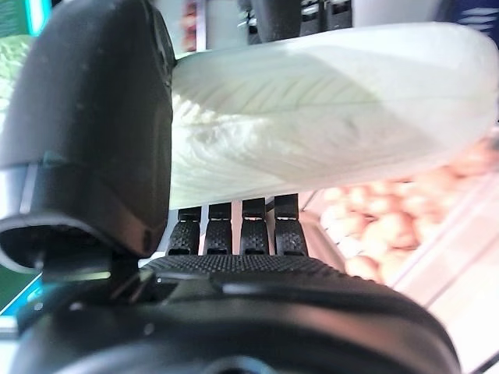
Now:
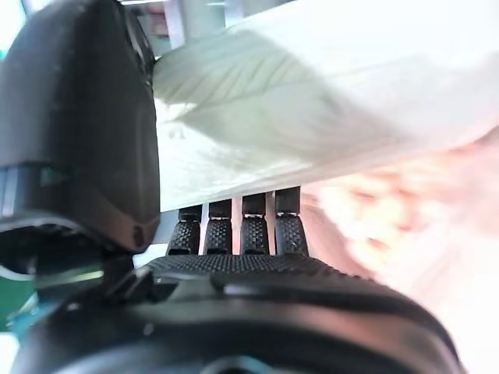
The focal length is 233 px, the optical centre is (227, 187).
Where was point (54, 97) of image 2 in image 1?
moved
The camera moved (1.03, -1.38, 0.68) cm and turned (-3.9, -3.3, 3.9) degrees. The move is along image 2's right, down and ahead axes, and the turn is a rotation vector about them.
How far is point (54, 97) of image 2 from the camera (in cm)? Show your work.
Match in image 1: it moved, so can't triangulate
Depth by eye: about 5.0 cm
